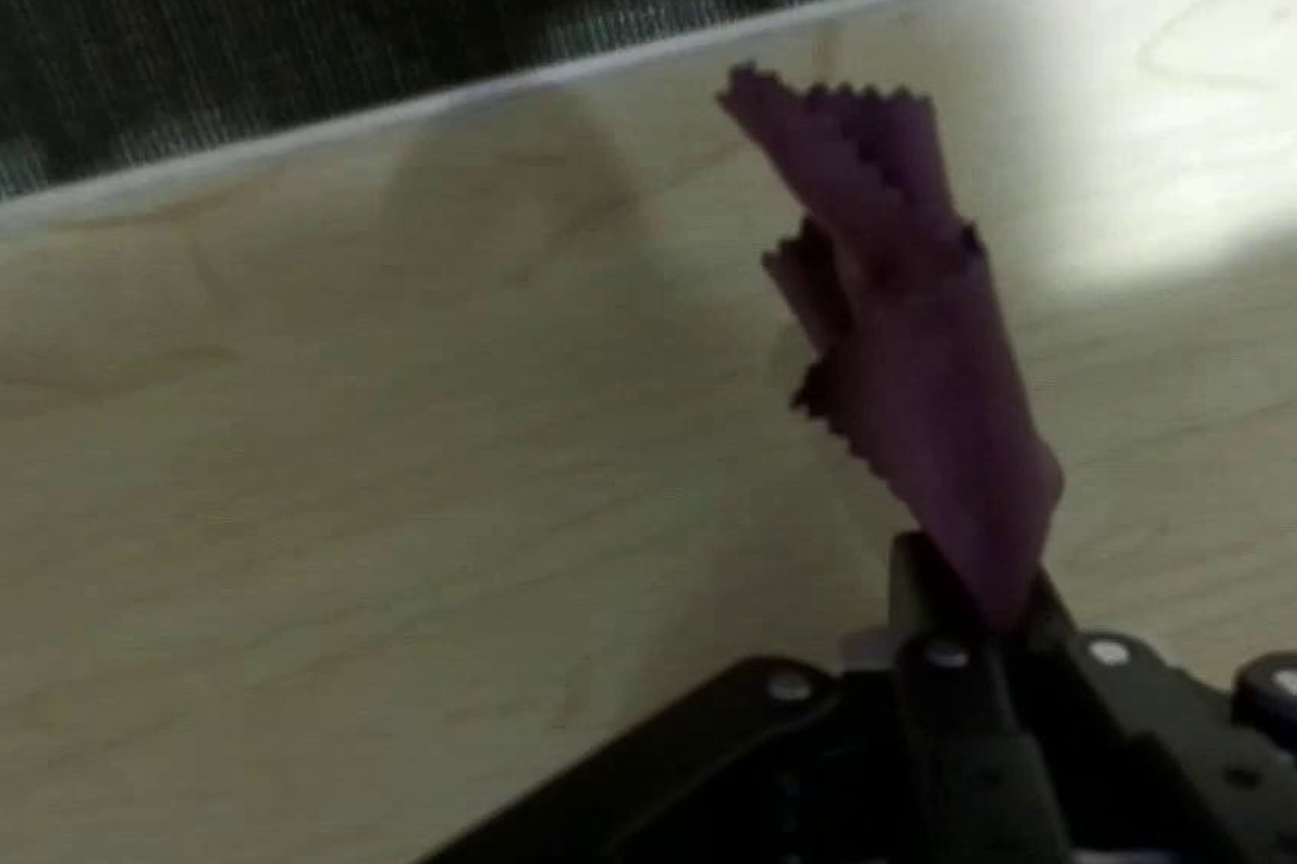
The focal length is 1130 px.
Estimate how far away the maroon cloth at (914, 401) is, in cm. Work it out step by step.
Physical span ≈ 7.2 cm
Endpoints: (807, 89), (994, 630)
Span in pixels = √((994 − 807)² + (630 − 89)²) = 572 px
Depth = focal length × physical span ÷ span in pixels = 1130 × 7.2 ÷ 572 = 14.2 cm
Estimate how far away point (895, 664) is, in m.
0.127
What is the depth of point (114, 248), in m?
0.163
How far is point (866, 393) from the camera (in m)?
0.144
